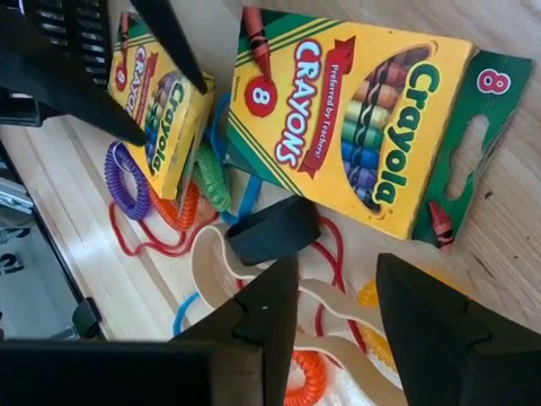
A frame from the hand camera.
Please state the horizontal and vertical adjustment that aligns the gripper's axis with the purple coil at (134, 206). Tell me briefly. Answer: Shift 0.130 meters to the left and 0.036 meters down.
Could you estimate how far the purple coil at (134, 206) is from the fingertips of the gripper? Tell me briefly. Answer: Estimated at 0.197 meters.
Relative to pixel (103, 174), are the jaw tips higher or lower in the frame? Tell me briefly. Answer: In the frame, the jaw tips appear lower than pixel (103, 174).
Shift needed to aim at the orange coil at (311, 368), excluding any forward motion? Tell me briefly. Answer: You'd go 0.007 meters to the left and 0.087 meters down.
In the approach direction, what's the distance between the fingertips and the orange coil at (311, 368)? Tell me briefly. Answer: About 0.049 meters.
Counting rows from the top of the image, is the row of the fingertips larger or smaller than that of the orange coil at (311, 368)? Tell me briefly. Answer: The row number is smaller for the fingertips.
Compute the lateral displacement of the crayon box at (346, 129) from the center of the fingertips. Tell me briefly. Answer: 0.006 meters to the right.
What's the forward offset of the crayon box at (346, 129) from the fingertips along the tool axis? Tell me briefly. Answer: Around 0.046 meters to go.
